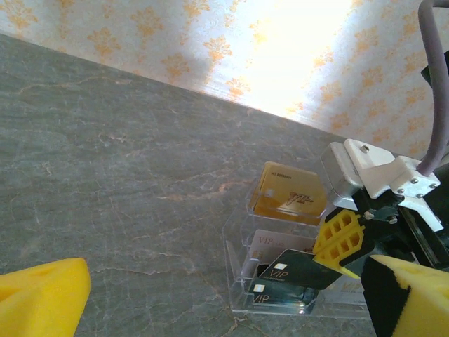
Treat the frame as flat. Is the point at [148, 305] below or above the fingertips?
Below.
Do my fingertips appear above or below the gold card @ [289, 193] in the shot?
Below.
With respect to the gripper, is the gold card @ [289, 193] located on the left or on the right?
Right.
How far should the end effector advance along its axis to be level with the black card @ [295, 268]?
13.2 cm.
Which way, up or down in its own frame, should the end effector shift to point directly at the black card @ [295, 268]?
Down.
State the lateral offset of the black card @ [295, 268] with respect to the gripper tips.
Right 7.0 cm.
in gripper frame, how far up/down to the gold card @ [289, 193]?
Down 8.3 cm.
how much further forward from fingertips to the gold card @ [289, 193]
19.2 cm.
